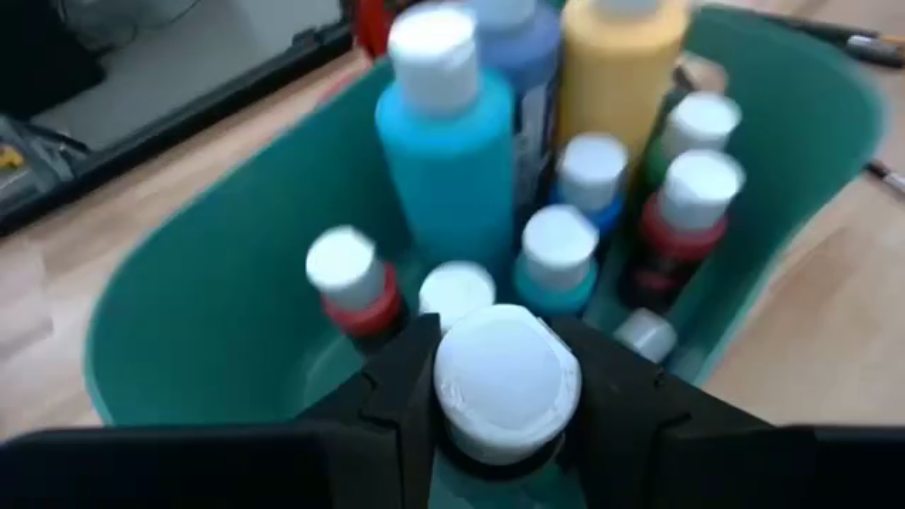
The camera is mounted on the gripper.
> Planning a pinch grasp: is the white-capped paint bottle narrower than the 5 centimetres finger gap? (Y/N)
Y
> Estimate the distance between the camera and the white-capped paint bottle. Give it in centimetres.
around 8.2 centimetres
